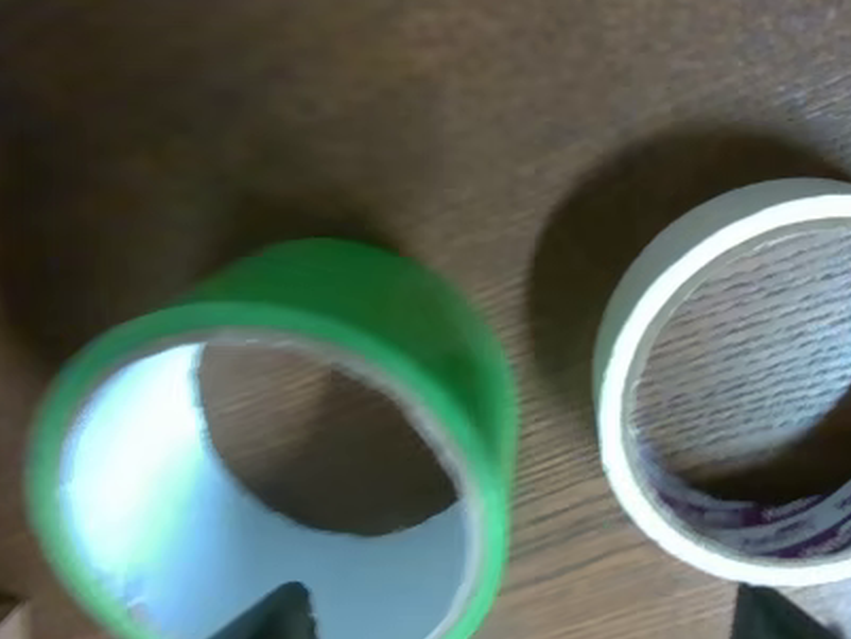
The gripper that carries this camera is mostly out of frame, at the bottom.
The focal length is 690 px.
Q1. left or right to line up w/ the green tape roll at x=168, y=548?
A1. left

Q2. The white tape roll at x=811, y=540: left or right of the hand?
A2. right

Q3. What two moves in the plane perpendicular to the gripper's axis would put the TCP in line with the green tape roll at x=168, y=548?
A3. left 0.081 meters and down 0.030 meters

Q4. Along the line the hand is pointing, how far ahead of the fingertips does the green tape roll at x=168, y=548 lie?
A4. ~0.050 meters

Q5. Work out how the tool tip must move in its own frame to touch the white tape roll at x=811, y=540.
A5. right 0.068 meters, down 0.037 meters and forward 0.063 meters

